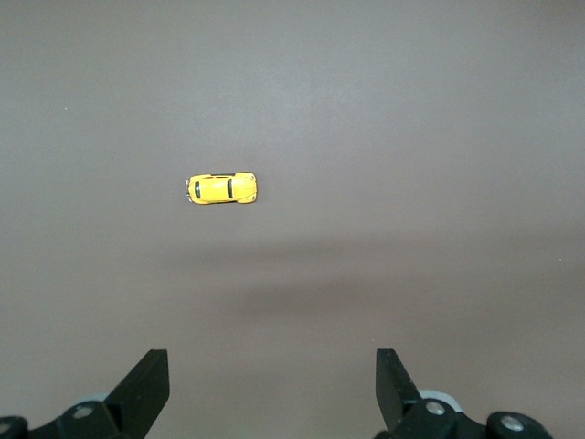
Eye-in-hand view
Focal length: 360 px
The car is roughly 43 mm across.
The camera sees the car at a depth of 539 mm.
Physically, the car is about 110 mm in length.
